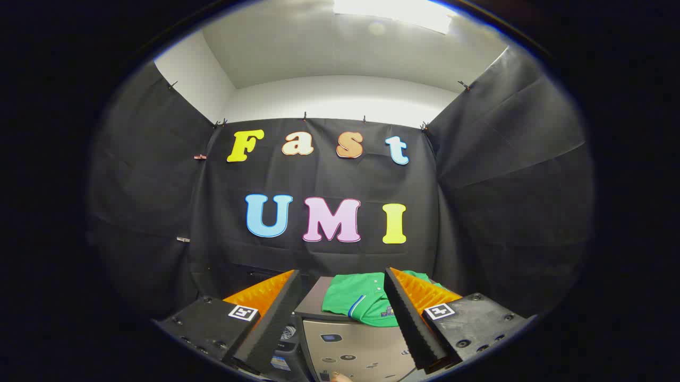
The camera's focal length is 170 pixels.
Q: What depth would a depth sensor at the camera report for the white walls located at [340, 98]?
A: ~162.5 cm
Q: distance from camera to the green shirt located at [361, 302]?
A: ~32.7 cm
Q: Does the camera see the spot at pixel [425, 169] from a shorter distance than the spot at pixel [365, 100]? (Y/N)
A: Y
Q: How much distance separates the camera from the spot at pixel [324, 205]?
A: ~109.1 cm
